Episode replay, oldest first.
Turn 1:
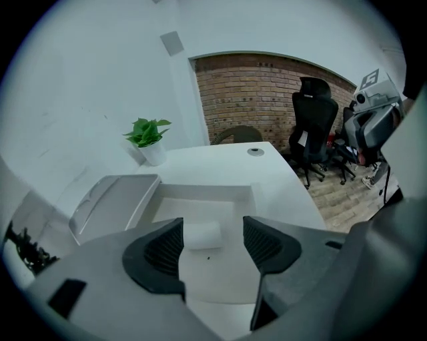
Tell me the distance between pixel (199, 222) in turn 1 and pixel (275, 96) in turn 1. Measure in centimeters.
148.9 centimeters
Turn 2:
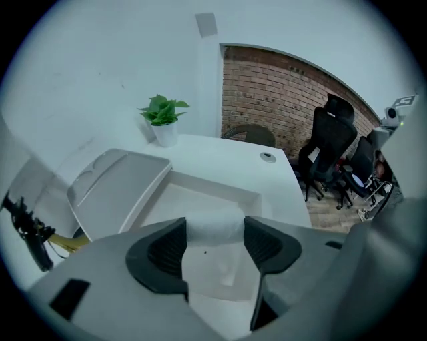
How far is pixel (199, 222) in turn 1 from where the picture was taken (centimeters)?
17.8 centimeters
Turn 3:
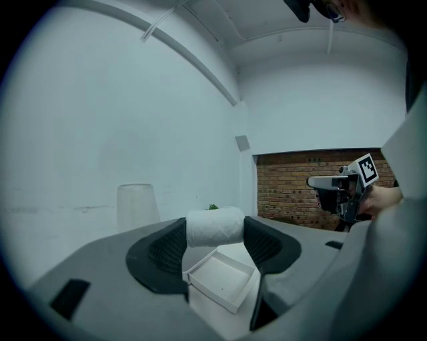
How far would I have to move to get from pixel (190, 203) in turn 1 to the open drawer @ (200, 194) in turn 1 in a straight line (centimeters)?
3.6 centimeters
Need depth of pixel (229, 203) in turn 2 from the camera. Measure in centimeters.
21.5 centimeters
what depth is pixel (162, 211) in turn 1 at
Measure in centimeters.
20.2 centimeters
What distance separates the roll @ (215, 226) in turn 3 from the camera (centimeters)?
8.3 centimeters
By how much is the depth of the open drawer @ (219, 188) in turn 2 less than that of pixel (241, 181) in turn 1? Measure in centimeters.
7.1 centimeters
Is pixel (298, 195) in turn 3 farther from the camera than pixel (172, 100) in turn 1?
yes
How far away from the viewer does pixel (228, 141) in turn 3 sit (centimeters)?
110.1 centimeters
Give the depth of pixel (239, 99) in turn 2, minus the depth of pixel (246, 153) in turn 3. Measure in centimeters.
-31.0 centimeters
